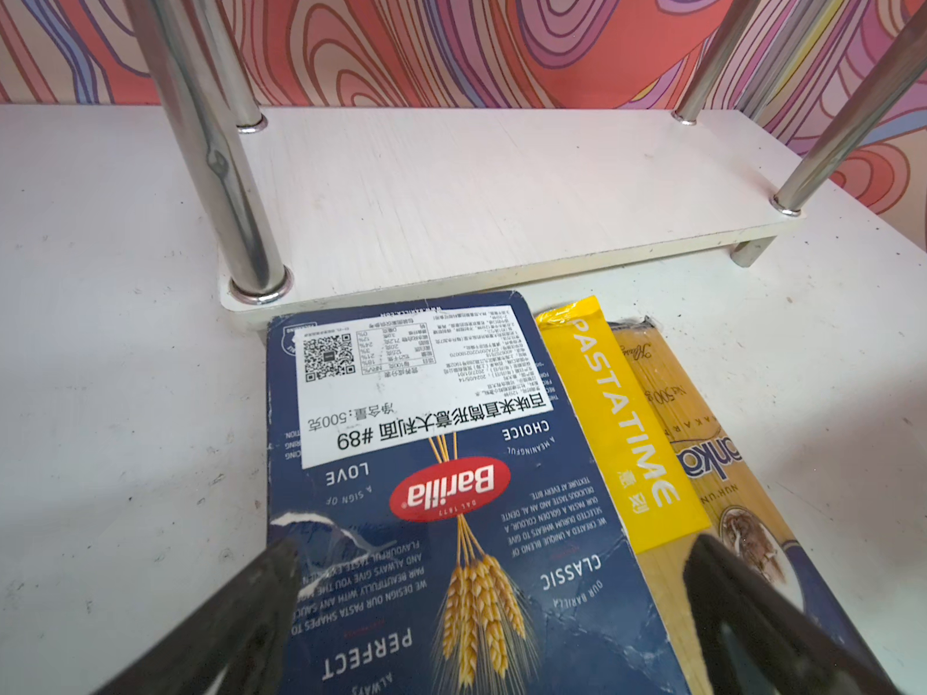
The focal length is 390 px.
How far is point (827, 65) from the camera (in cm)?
62.7
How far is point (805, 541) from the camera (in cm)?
25.2
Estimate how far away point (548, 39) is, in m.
0.527
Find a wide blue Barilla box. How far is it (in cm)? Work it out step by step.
Pixel: (473, 511)
Edges: (268, 496), (610, 494)
Apparent size = √((610 − 268)² + (496 − 494)²) = 342 px
Physical size ≈ 14.1 cm
Depth = focal length × physical size / apparent size = 390 × 14.1 / 342 = 16.1 cm
